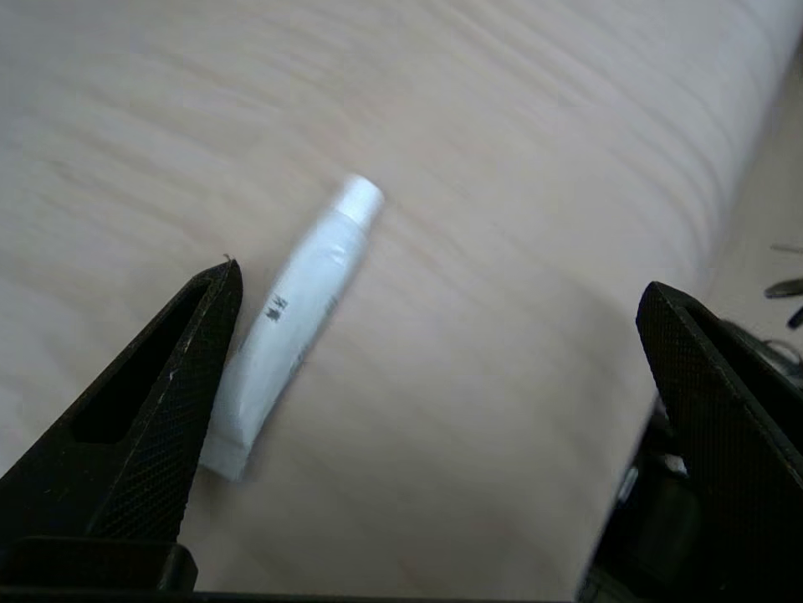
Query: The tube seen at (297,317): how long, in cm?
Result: about 8 cm
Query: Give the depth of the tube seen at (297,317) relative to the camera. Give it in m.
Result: about 0.12 m
